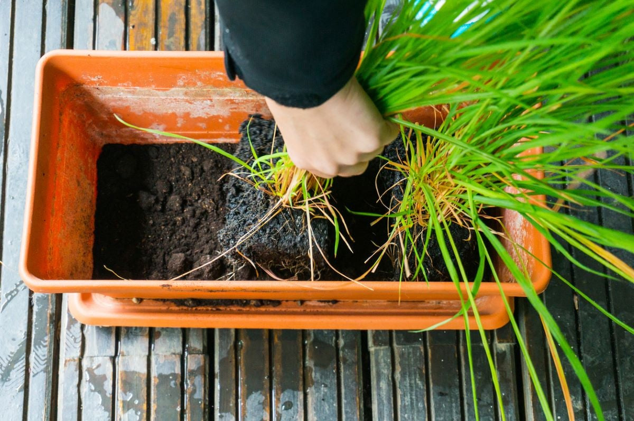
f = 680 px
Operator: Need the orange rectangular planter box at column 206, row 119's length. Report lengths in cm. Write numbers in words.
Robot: Forty-six centimetres.
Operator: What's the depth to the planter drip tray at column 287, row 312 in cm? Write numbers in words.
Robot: Sixty-six centimetres.
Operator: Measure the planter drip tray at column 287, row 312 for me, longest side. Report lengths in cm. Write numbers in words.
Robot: Forty-two centimetres.
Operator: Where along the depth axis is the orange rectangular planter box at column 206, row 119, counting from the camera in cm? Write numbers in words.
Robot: Sixty-six centimetres.
